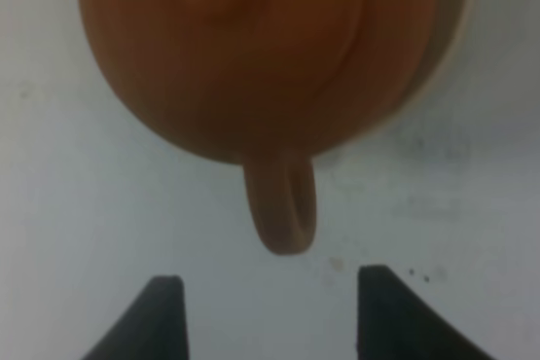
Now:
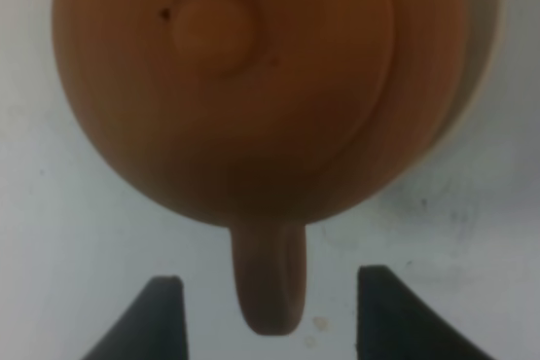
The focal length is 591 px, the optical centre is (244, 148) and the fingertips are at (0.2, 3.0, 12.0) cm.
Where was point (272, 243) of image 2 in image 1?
[280, 173]
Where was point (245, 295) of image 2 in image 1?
[259, 219]
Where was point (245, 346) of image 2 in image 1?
[265, 276]
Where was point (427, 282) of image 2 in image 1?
[427, 216]
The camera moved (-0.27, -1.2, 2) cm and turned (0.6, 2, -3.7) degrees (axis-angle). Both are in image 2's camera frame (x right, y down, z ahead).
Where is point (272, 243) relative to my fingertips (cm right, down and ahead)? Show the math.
In image 1: (280, 173)
Lens distortion: small
Without the rotation = (280, 173) rotated by (-0.6, -2, 3.7) degrees = (257, 181)
Parallax in y = 181 − 243 = -62 px
Pixels from centre = 181 − 148 = 33 px
Depth = (focal length × move down − pixels from centre × move ahead) ÷ parallax = (591 × (-1.2) − 33 × 2) ÷ (-62) = (-709.2 − 66) ÷ (-62) = -775.2 ÷ (-62) = 12.5 cm
Right of the camera = (x − centre x) × depth ÷ focal length = (272 − 244) × 12.5 ÷ 591 = 0.6 cm
Down from the camera = (y − centre y) × depth ÷ focal length = (243 − 148) × 12.5 ÷ 591 = 2.0 cm
Offset = (right, down, depth) − fingertips = (0.6, 2.0, 12.5) − (0.2, 3.0, 12.0) = (0.4, -1.0, 0.5) cm
If I closed now, would that point be between the fingertips? maybe
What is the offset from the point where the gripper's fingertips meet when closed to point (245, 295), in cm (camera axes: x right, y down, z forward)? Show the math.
In image 1: (259, 219)
Lens distortion: small
Without the rotation = (259, 219) rotated by (-0.6, -2, 3.7) degrees = (234, 225)
Parallax in y = 225 − 295 = -70 px
Pixels from centre = 225 − 148 = 77 px
Depth = (focal length × move down − pixels from centre × move ahead) ÷ parallax = (591 × (-1.2) − 77 × 2) ÷ (-70) = (-709.2 − 154) ÷ (-70) = -863.2 ÷ (-70) = 12.3 cm
Right of the camera = (x − centre x) × depth ÷ focal length = (245 − 244) × 12.3 ÷ 591 = 0.0 cm
Down from the camera = (y − centre y) × depth ÷ focal length = (295 − 148) × 12.3 ÷ 591 = 3.1 cm
Offset = (right, down, depth) − fingertips = (0.0, 3.1, 12.3) − (0.2, 3.0, 12.0) = (-0.2, 0.1, 0.3) cm
If I closed now, would that point be between the fingertips? yes
